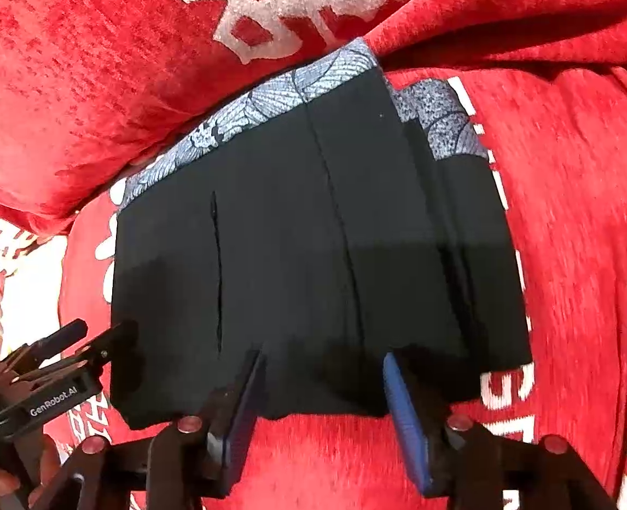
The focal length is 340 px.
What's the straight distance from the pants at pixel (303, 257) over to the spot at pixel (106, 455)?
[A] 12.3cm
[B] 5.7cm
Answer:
A
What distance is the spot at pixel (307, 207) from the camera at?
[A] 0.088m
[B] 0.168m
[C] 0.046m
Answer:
B
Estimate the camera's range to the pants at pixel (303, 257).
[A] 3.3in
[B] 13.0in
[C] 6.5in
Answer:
C
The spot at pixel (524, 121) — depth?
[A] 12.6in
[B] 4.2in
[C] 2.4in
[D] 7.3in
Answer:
D
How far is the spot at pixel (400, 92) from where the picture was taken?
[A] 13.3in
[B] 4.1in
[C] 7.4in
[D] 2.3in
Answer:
C
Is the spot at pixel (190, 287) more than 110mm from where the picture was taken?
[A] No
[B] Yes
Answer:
B
